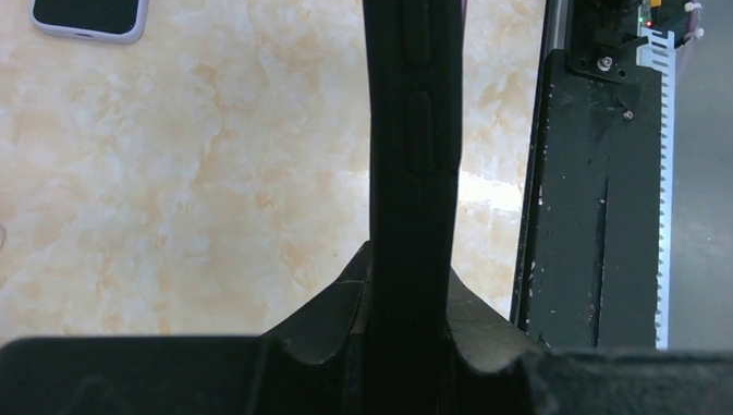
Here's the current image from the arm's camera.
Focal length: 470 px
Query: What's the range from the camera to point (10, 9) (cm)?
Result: 36.9
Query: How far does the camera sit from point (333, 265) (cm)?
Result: 36.3
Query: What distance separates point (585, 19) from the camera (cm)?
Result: 42.5
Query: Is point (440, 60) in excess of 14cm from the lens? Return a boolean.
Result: false
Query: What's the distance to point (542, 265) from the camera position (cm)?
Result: 38.3
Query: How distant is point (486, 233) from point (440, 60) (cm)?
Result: 33.8
